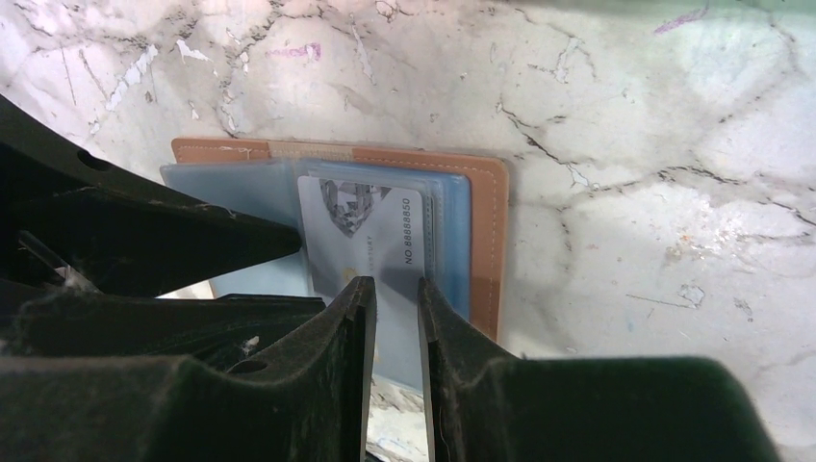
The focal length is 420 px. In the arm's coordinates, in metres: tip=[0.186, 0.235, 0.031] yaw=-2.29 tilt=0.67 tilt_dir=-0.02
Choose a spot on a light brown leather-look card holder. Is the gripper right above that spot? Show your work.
Light brown leather-look card holder: pixel (193, 149)
Going straight down, the gripper lands at: (409, 274)
Error right in the picture: about -0.117 m
Error up in the picture: about 0.037 m
Picture right, in the arm's axes = (cos(yaw), sin(yaw)) = (cos(-2.29), sin(-2.29)) = (-0.659, -0.752)
Picture up, in the arm's axes = (-sin(yaw), cos(yaw)) = (0.752, -0.659)
Move = error right * picture right + error up * picture up = -0.117 * (-0.659, -0.752) + 0.037 * (0.752, -0.659) = (0.105, 0.064) m
New position = tip + move = (0.186, 0.235) + (0.105, 0.064) = (0.291, 0.299) m
Length of the move = sqrt(0.105^2 + 0.064^2) = 0.123 m
Lined up (within 0.02 m)? 0.123 >= 0.02, so no
